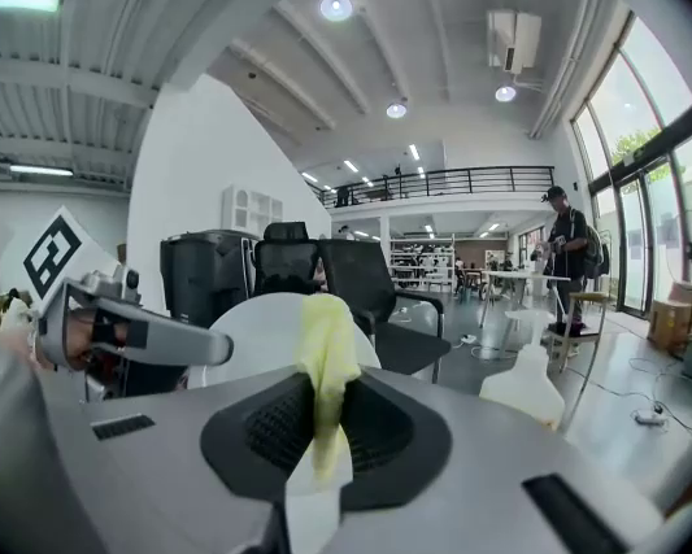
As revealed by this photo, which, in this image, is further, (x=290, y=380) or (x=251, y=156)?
(x=251, y=156)

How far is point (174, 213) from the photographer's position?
167.4 cm

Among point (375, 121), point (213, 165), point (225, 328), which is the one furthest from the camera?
point (375, 121)

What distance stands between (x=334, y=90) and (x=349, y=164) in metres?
2.357

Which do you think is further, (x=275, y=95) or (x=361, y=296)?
(x=275, y=95)

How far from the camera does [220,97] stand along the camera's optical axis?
6.222 feet

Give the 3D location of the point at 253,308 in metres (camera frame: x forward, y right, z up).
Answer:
(0.150, -0.075, -0.026)

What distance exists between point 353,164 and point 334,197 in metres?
1.365

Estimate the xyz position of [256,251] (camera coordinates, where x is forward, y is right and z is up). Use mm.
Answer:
(1432, -702, 200)

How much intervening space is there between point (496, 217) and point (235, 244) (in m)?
6.787

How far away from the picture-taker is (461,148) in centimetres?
454.9

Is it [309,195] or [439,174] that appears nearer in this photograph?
[309,195]

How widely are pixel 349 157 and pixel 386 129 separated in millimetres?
1458

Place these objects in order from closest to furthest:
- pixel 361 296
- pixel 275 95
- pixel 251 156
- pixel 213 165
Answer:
pixel 361 296
pixel 213 165
pixel 251 156
pixel 275 95

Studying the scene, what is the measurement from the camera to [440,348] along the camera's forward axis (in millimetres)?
907

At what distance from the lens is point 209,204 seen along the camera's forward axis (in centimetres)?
211.7

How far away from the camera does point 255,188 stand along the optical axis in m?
2.750

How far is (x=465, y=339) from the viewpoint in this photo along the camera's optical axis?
6.511ft

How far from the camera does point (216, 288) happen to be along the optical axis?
1.119 metres

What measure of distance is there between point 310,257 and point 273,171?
2.590 meters

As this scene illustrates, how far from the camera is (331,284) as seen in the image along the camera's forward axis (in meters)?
1.020

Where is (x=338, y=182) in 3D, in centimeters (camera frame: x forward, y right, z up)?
(659.1, -25.5, 342.3)

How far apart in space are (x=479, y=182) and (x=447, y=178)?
36.43 inches
